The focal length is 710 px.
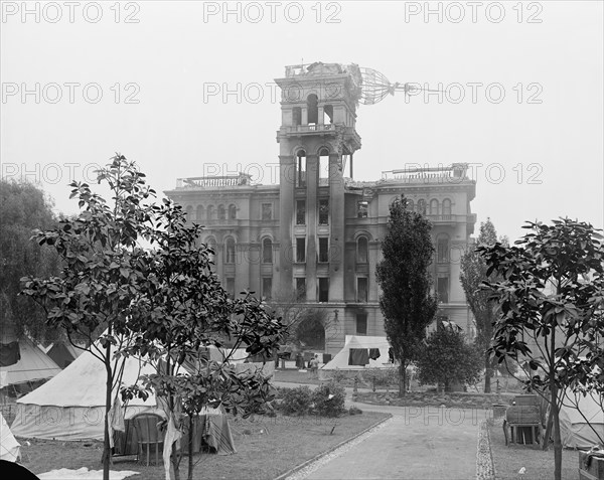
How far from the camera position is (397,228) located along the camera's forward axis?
34.9 meters

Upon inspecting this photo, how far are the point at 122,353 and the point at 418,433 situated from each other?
1465cm

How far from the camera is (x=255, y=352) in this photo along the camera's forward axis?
962 centimetres

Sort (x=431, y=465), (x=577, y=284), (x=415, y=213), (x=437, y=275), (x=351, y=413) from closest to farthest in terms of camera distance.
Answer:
1. (x=577, y=284)
2. (x=431, y=465)
3. (x=351, y=413)
4. (x=415, y=213)
5. (x=437, y=275)

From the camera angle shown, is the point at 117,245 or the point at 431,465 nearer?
the point at 117,245

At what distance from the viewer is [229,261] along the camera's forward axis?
68.9m

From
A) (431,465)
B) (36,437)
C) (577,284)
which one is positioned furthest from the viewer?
(36,437)

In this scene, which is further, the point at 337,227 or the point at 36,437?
the point at 337,227

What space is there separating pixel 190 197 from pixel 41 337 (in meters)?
39.5

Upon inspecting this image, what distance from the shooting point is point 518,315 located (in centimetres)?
866

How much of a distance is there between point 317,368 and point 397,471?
30110mm

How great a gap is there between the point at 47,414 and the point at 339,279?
46382mm

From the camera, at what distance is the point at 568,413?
1833 centimetres

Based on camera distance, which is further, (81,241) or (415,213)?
(415,213)

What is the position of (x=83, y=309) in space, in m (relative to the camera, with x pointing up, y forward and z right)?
(-0.88, 9.07, -2.78)

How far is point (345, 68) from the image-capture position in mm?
66000

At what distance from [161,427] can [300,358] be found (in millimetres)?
40046

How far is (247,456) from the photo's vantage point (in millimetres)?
16938

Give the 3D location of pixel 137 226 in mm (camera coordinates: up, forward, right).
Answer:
(176, 9594, -2212)

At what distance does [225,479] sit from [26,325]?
65.9 feet

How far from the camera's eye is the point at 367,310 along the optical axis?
64500mm

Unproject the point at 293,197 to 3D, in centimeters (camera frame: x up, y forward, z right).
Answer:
(391, 6594, -79)

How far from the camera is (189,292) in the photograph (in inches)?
372
